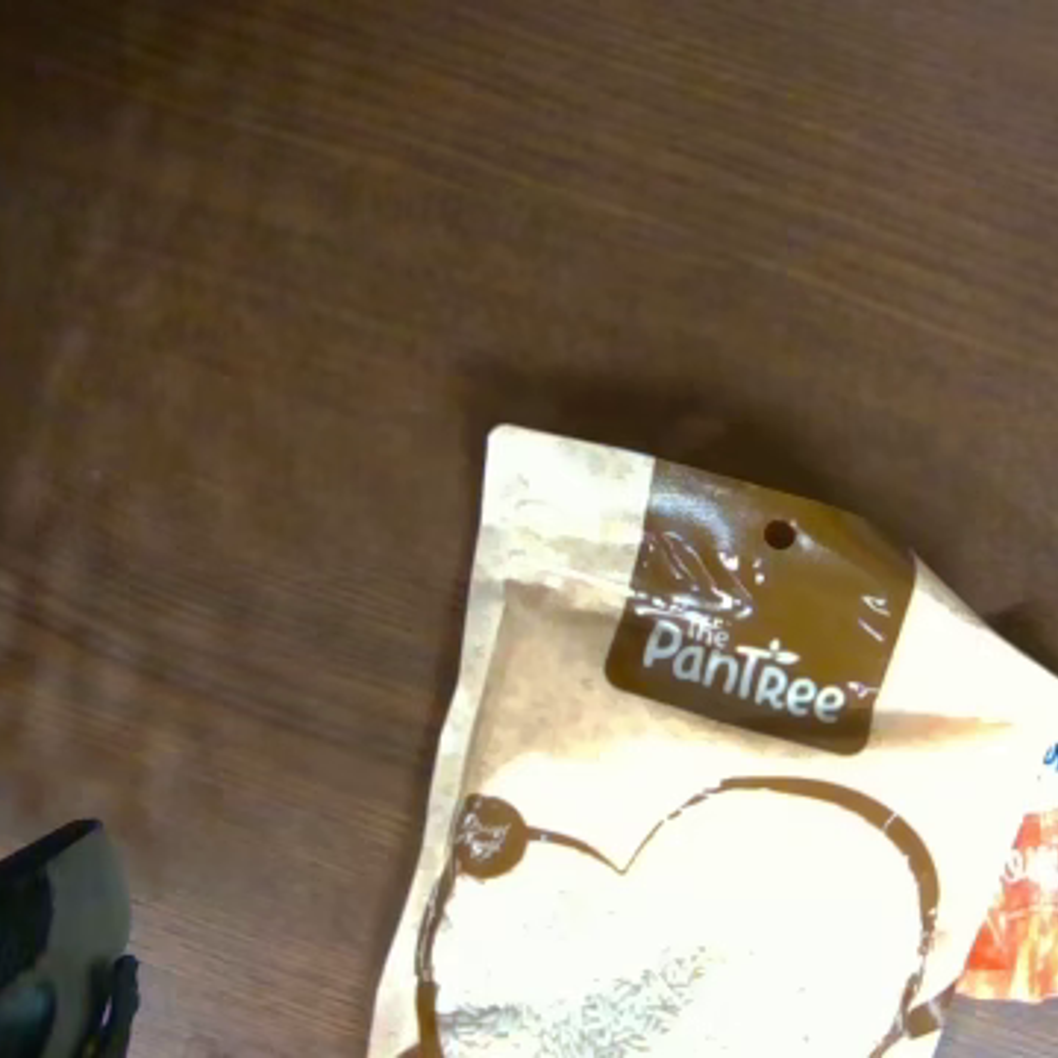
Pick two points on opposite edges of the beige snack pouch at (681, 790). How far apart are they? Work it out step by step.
Real size ≈ 15.1 cm
Edges: (441, 741), (1003, 856)
Size in pixels = √((1003 - 441)² + (856 - 741)²) = 574 px
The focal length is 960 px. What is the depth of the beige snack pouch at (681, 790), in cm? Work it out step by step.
Distance from the camera = focal length × real size / size in pixels = 960 × 15.1 / 574 = 25.3 cm
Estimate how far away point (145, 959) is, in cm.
27.2
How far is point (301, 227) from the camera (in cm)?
27.8
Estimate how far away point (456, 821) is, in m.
0.263
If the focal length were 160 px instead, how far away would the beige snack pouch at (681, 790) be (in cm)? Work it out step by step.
Distance from the camera = focal length × real size / size in pixels = 160 × 15.1 / 574 = 4.2 cm
